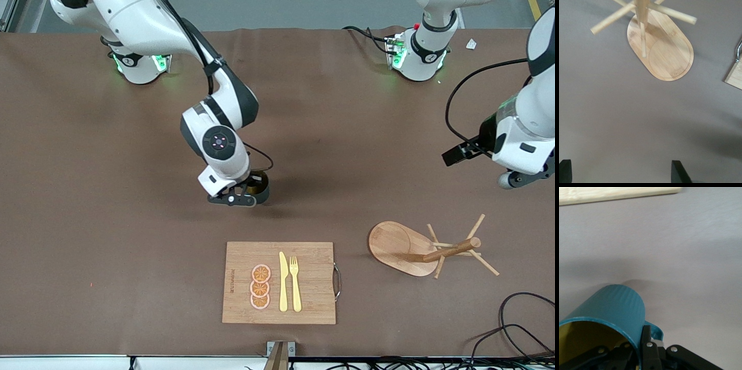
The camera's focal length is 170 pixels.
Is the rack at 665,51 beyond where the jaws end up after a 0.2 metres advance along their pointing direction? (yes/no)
yes
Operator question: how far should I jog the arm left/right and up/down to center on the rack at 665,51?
0.107 metres right, 0.189 metres up
